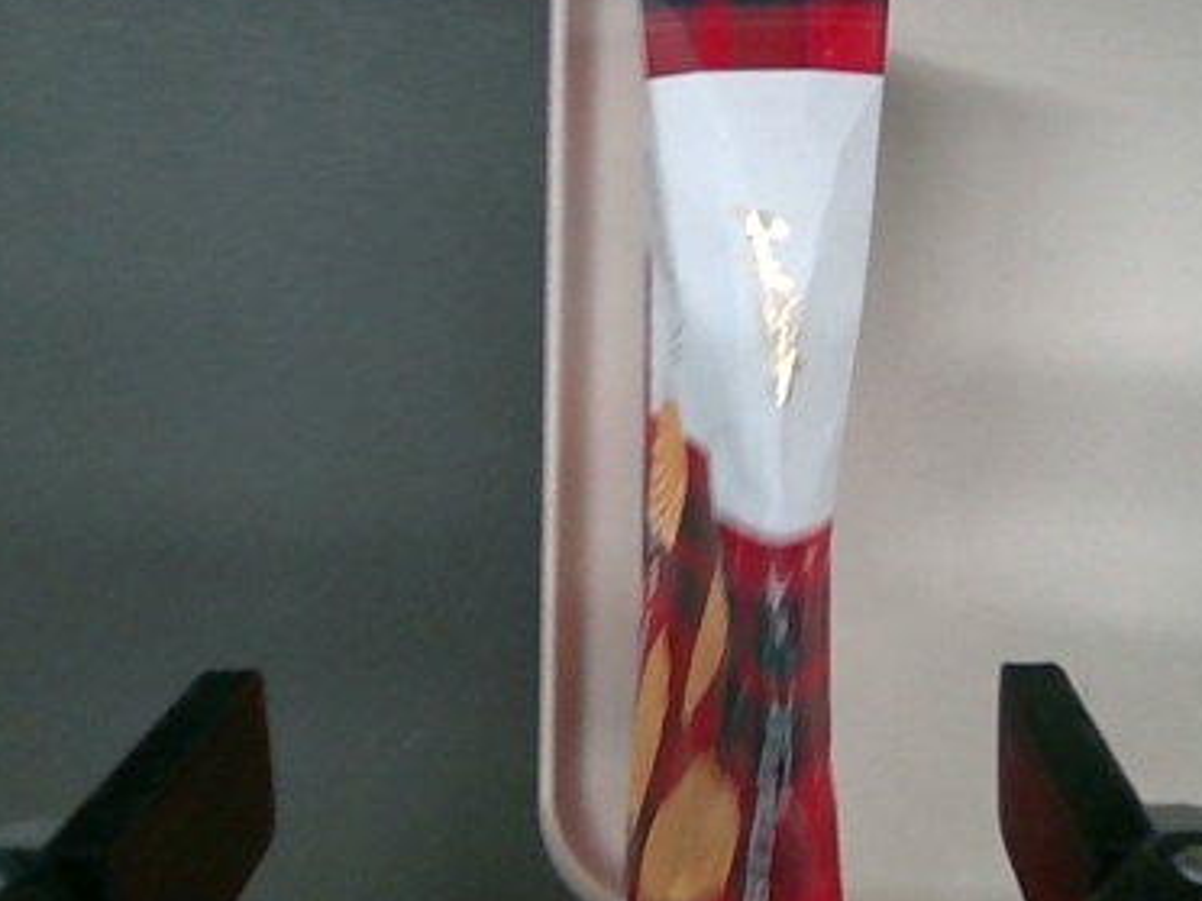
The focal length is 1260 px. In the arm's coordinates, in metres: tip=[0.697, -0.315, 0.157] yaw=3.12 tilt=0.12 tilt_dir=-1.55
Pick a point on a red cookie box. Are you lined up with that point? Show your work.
Red cookie box: at (760, 553)
Spot straight below the gripper: (646, 571)
Offset right in the image ≈ 0.019 m
Offset up in the image ≈ 0.007 m
Image right, in the arm's axes = (cos(yaw), sin(yaw)) = (cos(3.12), sin(3.12)) = (-1.000, 0.022)
Image up, in the arm's axes = (-sin(yaw), cos(yaw)) = (-0.022, -1.000)
Move = offset right × image right + offset up × image up = 0.019 × (-1.000, 0.022) + 0.007 × (-0.022, -1.000) = (-0.019, -0.007) m
New position = tip + move = (0.697, -0.315) + (-0.019, -0.007) = (0.678, -0.322) m
Distance to move = √((-0.019)² + (-0.007)²) = 0.02025 m
Lined up (within 0.02 m)? 0.02025 ≥ 0.02, so no
